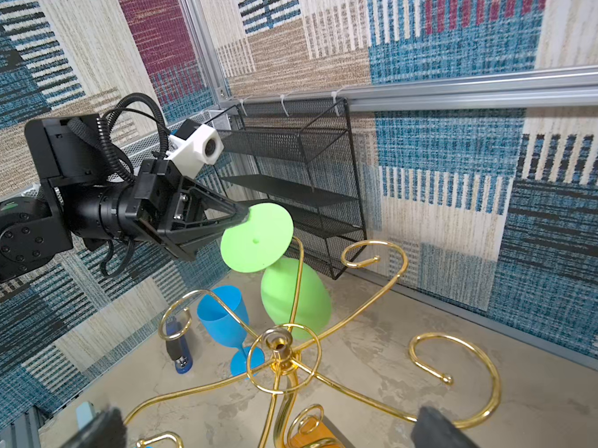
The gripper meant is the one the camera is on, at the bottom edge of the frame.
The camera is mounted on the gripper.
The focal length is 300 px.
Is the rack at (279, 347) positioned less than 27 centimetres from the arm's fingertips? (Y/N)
Y
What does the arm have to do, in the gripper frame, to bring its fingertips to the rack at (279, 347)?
0.6 centimetres to the right, 6.4 centimetres down and 10.5 centimetres forward
